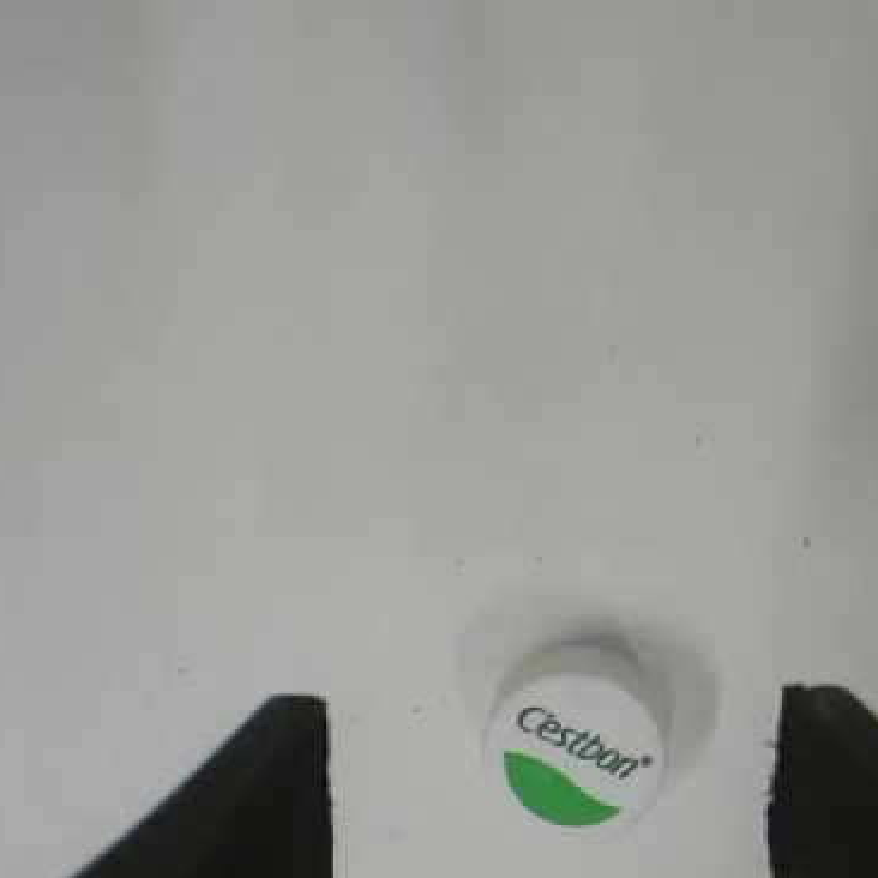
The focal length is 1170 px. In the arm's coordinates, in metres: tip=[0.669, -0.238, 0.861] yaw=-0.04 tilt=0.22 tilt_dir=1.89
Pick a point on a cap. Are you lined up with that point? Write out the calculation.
Cap: pixel (576, 759)
Where the gripper would land: (570, 671)
Error right in the picture ≈ 0.001 m
Error up in the picture ≈ -0.012 m
Picture right, in the arm's axes = (cos(yaw), sin(yaw)) = (cos(-0.04), sin(-0.04)) = (0.999, -0.040)
Picture up, in the arm's axes = (-sin(yaw), cos(yaw)) = (0.040, 0.999)
Move = error right · picture right + error up · picture up = 0.001 · (0.999, -0.040) + (-0.012) · (0.040, 0.999) = (0.001, -0.012) m
New position = tip + move = (0.669, -0.238) + (0.001, -0.012) = (0.670, -0.250) m
Distance to move = √(0.001² + (-0.012)²) = 0.012 m
Lined up (within 0.02 m)? 0.012 < 0.02, so yes
